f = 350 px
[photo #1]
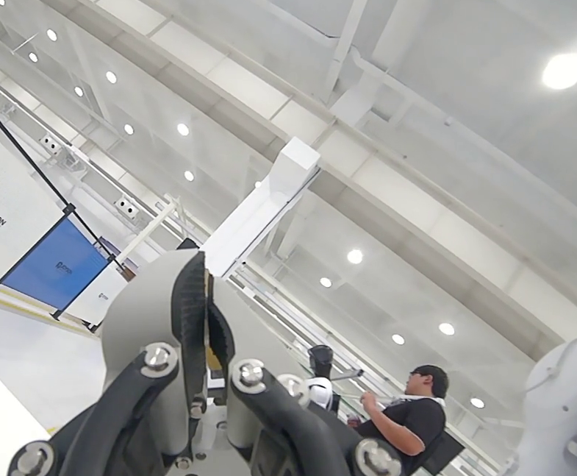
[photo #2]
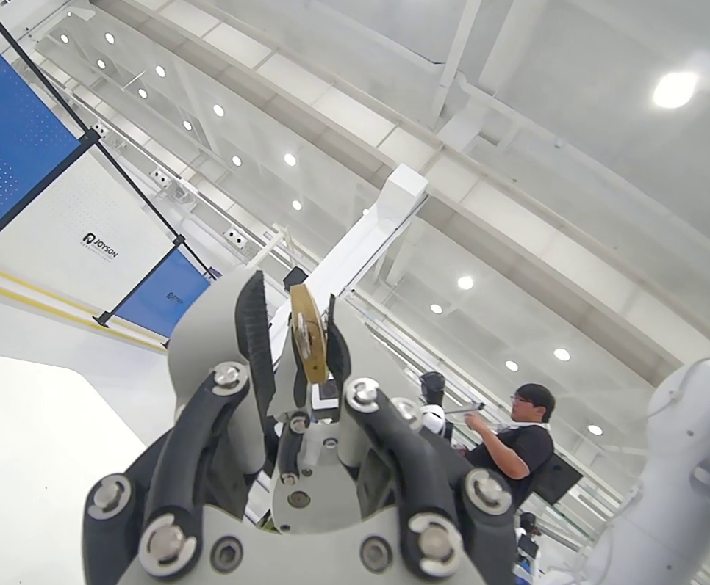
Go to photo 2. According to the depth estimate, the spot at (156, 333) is 4.26 m from the camera.
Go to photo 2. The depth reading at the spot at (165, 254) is 3.31 m.
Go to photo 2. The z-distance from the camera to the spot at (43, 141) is 1.78 m.
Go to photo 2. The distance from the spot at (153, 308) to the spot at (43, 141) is 2.20 m.
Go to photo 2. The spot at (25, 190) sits 1.84 m from the camera.
